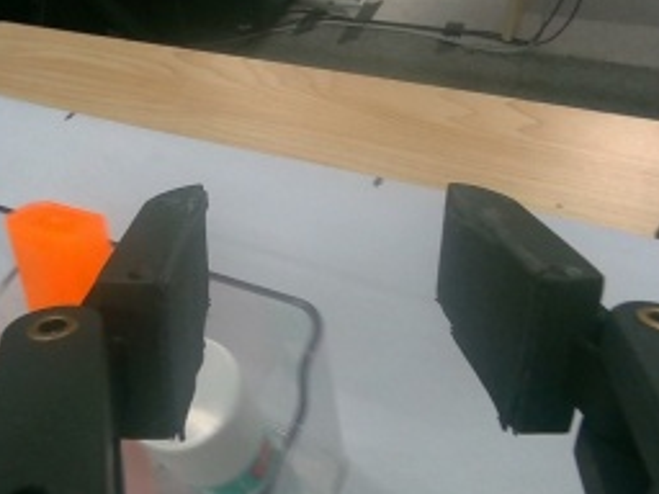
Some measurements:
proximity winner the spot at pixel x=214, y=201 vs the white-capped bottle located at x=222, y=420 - the white-capped bottle located at x=222, y=420
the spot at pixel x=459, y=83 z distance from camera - 53.5 inches
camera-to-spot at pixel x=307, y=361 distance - 4.5 inches
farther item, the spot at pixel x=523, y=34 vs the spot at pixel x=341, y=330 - the spot at pixel x=523, y=34
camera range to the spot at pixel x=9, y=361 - 2.5 inches
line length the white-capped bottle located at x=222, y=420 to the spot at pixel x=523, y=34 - 61.2 inches
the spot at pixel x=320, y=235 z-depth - 10.3 inches
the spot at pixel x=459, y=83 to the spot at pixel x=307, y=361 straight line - 53.1 inches
